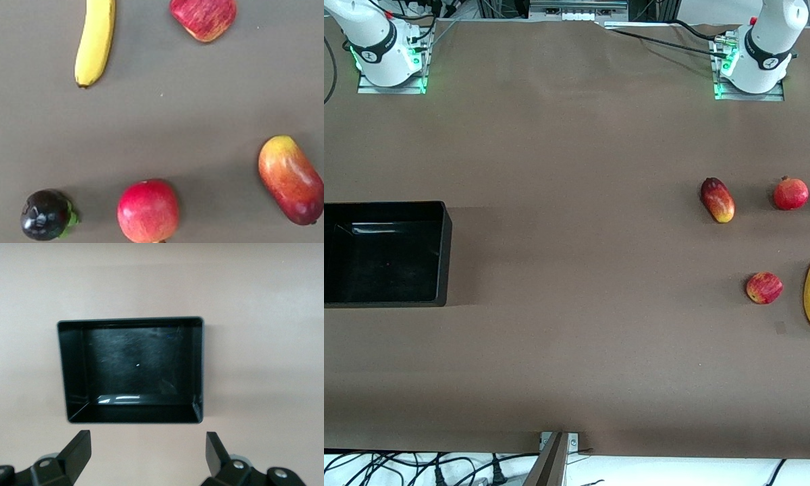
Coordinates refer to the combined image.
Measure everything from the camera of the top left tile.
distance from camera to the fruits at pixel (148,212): 565 mm
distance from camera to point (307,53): 572 mm
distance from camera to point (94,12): 542 mm
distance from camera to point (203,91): 588 mm
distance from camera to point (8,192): 629 mm
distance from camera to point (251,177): 611 mm
